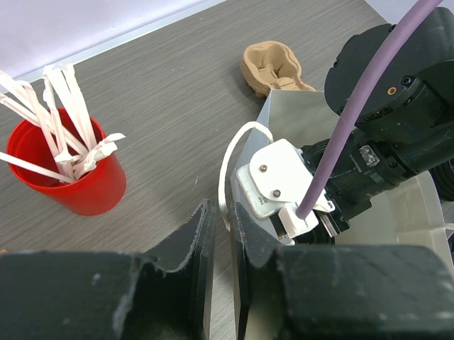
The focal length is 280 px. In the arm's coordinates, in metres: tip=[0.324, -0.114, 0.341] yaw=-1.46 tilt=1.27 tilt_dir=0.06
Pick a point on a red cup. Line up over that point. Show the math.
Red cup: pixel (98, 191)
Where the gripper would land: (195, 259)
Error right in the picture ≈ -0.134 m
Error up in the picture ≈ 0.075 m
Picture right, in the arm's axes = (cos(yaw), sin(yaw)) = (cos(-1.46), sin(-1.46)) = (0.111, -0.994)
Picture up, in the arm's axes = (-sin(yaw), cos(yaw)) = (0.994, 0.111)
Move = error right * picture right + error up * picture up = -0.134 * (0.111, -0.994) + 0.075 * (0.994, 0.111) = (0.060, 0.142) m
Target = tip + move = (0.324, -0.114) + (0.060, 0.142) = (0.384, 0.028) m
Length of the move = sqrt(0.060^2 + 0.142^2) = 0.154 m
Lined up before the move (within 0.02 m)? 0.154 >= 0.02, so no
